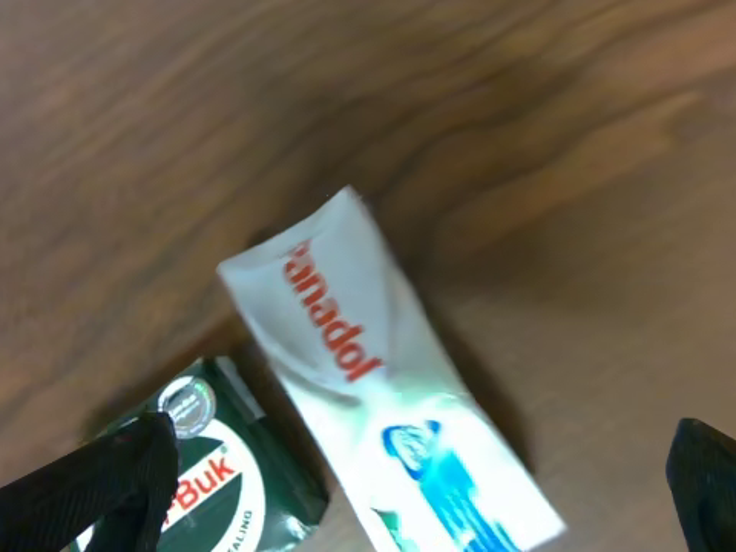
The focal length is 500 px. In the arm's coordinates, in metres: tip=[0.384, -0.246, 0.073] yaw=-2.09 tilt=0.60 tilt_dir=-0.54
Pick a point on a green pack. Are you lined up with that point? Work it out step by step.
Green pack: pixel (227, 476)
Spot straight below the gripper: (419, 425)
Gap right in the image: about -0.056 m
Gap up in the image: about -0.016 m
Image right, in the arm's axes = (cos(yaw), sin(yaw)) = (cos(-2.09), sin(-2.09)) = (-0.496, -0.868)
Image up, in the arm's axes = (-sin(yaw), cos(yaw)) = (0.868, -0.496)
Move = gap right * image right + gap up * image up = -0.056 * (-0.496, -0.868) + (-0.016) * (0.868, -0.496) = (0.014, 0.057) m
Target = tip + move = (0.384, -0.246) + (0.014, 0.057) = (0.398, -0.189) m
Length of the move = sqrt(0.014^2 + 0.057^2) = 0.059 m
Lined up (within 0.02 m)? 0.059 >= 0.02, so no
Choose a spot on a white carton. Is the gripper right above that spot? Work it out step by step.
White carton: pixel (356, 399)
Spot straight below the gripper: (419, 425)
Gap right in the image: about -0.018 m
Gap up in the image: about 0.007 m
Image right, in the arm's axes = (cos(yaw), sin(yaw)) = (cos(-2.09), sin(-2.09)) = (-0.496, -0.868)
Image up, in the arm's axes = (-sin(yaw), cos(yaw)) = (0.868, -0.496)
Move = gap right * image right + gap up * image up = -0.018 * (-0.496, -0.868) + 0.007 * (0.868, -0.496) = (0.015, 0.012) m
Target = tip + move = (0.384, -0.246) + (0.015, 0.012) = (0.399, -0.234) m
Length of the move = sqrt(0.015^2 + 0.012^2) = 0.019 m
Lined up (within 0.02 m)? 0.019 < 0.02, so yes
